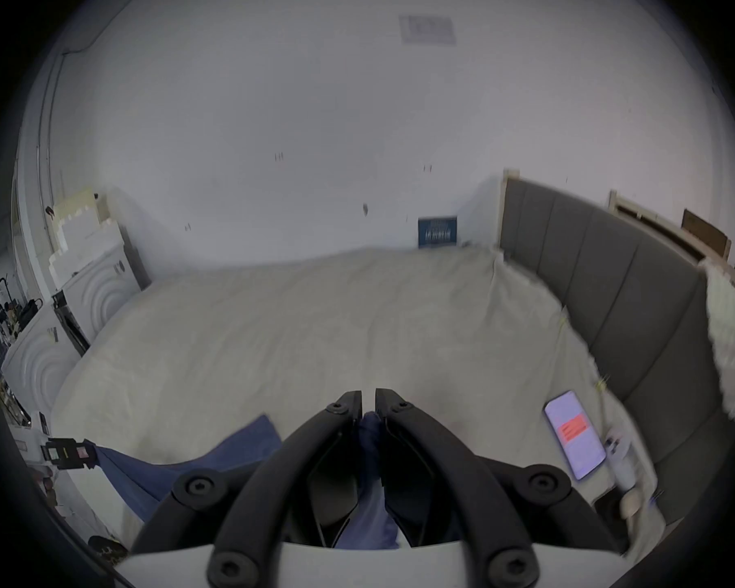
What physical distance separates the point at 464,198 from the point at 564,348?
75.2 centimetres

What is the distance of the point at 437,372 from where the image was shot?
1.394ft

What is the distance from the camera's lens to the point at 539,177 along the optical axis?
2.621ft

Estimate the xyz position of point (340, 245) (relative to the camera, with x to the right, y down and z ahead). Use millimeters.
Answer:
(-123, -220, 1039)

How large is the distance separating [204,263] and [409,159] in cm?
119.0

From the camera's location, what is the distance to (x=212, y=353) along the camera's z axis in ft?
1.733

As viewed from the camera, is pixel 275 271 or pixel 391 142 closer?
pixel 391 142

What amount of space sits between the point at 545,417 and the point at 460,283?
0.450 m

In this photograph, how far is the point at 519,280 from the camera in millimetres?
601

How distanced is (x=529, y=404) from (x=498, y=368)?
0.099 m

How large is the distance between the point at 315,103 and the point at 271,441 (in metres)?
1.090

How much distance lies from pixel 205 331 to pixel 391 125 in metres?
1.004

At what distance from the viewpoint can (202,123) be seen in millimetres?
707

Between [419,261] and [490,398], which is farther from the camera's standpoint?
[419,261]

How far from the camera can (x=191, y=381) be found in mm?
445

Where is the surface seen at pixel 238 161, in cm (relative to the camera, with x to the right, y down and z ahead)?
(-58.6, -59.5, 83.0)

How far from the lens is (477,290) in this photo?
61.9 centimetres

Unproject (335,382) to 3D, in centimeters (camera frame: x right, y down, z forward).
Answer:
(-6.5, 17.8, 44.0)

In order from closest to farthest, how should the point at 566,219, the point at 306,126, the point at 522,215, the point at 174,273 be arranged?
the point at 566,219
the point at 522,215
the point at 306,126
the point at 174,273

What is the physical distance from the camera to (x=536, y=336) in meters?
0.433

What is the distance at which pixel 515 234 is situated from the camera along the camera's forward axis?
0.707 m

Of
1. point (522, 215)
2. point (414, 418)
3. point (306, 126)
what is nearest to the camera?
point (414, 418)

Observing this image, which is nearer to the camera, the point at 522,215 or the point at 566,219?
the point at 566,219
